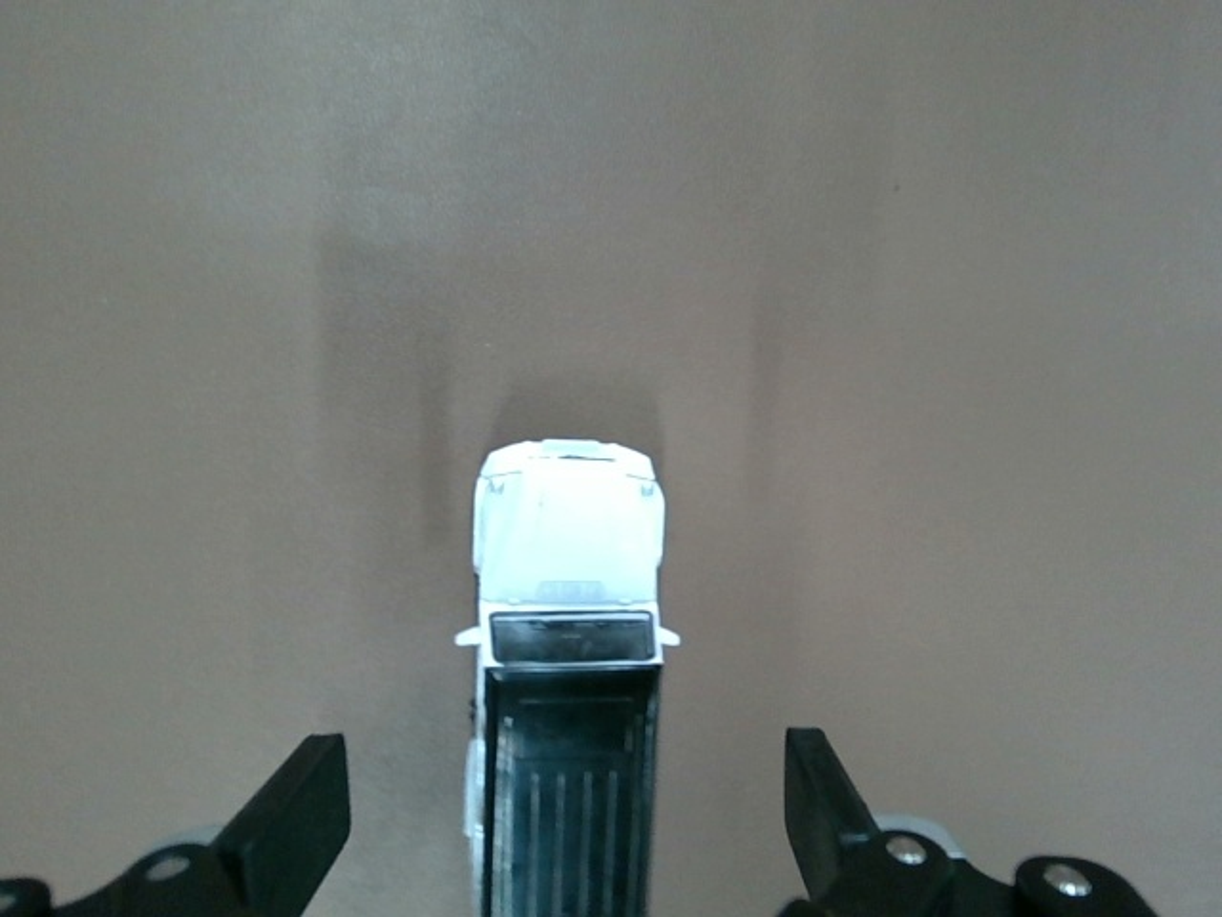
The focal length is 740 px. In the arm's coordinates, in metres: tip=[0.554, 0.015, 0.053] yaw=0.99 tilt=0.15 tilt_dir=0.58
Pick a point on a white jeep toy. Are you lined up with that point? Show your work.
White jeep toy: pixel (568, 652)
Where the gripper would land: (567, 724)
Offset right in the picture ≈ 0.000 m
Offset up in the picture ≈ 0.016 m
Picture right, in the arm's axes = (cos(yaw), sin(yaw)) = (cos(0.99), sin(0.99)) = (0.549, 0.836)
Picture up, in the arm's axes = (-sin(yaw), cos(yaw)) = (-0.836, 0.549)
Move = offset right · picture right + offset up · picture up = 0.000 · (0.549, 0.836) + 0.016 · (-0.836, 0.549) = (-0.013, 0.009) m
Target = tip + move = (0.554, 0.015) + (-0.013, 0.009) = (0.541, 0.024) m
Length of the move = √((-0.013)² + 0.009²) = 0.016 m
Lined up (within 0.02 m)? 0.016 < 0.02, so yes
